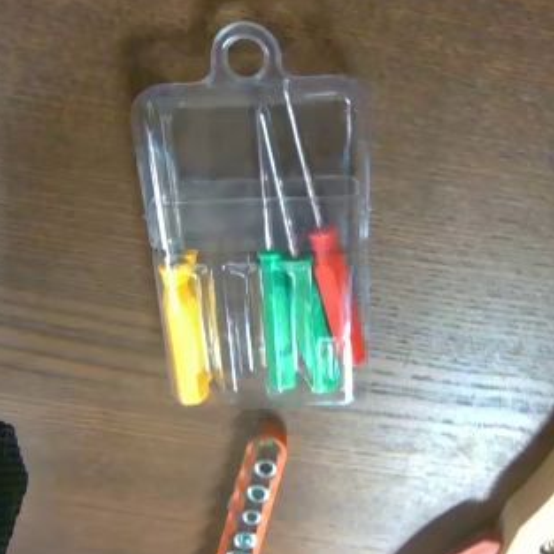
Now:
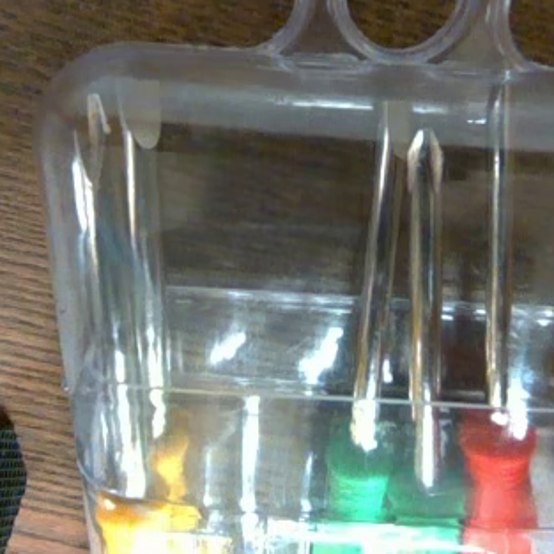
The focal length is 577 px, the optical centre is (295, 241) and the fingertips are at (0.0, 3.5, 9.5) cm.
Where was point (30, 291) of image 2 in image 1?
[124, 192]
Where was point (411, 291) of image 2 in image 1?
[273, 169]
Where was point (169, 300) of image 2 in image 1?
[179, 185]
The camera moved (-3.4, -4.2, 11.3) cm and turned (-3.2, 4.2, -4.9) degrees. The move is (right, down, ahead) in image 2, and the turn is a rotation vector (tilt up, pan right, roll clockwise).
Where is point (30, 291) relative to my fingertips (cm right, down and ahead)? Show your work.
In image 1: (124, 192)
Lens distortion: small
Without the rotation = (124, 192) rotated by (3.2, -4.2, 4.9) degrees = (82, 141)
Shift in y = 141 − 291 = -150 px
Pixels from centre = 141 − 241 = -100 px
Depth = (focal length × move down − pixels from centre × move ahead) ÷ shift = (577 × (-4.2) − (-100) × 11.3) ÷ (-150) = (-2423.4 − (-1130)) ÷ (-150) = -1293.4 ÷ (-150) = 8.6 cm
Right of the camera = (x − centre x) × depth ÷ focal length = (30 − 295) × 8.6 ÷ 577 = -3.9 cm
Down from the camera = (y − centre y) × depth ÷ focal length = (291 − 241) × 8.6 ÷ 577 = 0.7 cm
Offset = (right, down, depth) − fingertips = (-3.9, 0.7, 8.6) − (0.0, 3.5, 9.5) = (-3.9, -2.8, -0.9) cm
Would the fingertips close on that exact spot? no
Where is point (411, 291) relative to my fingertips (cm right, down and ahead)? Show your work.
In image 1: (273, 169)
Lens distortion: small
Without the rotation = (273, 169) rotated by (3.2, -4.2, 4.9) degrees = (238, 132)
Shift in x = 238 − 411 = -173 px
Pixels from centre = 238 − 295 = -57 px
Depth = (focal length × move right − pixels from centre × move ahead) ÷ shift = (577 × (-3.4) − (-57) × 11.3) ÷ (-173) = (-1961.8 − (-644.1)) ÷ (-173) = -1317.7 ÷ (-173) = 7.6 cm
Right of the camera = (x − centre x) × depth ÷ focal length = (411 − 295) × 7.6 ÷ 577 = 1.5 cm
Down from the camera = (y − centre y) × depth ÷ focal length = (291 − 241) × 7.6 ÷ 577 = 0.7 cm
Offset = (right, down, depth) − fingertips = (1.5, 0.7, 7.6) − (0.0, 3.5, 9.5) = (1.5, -2.8, -1.9) cm
Would the fingertips close on that exact spot? no
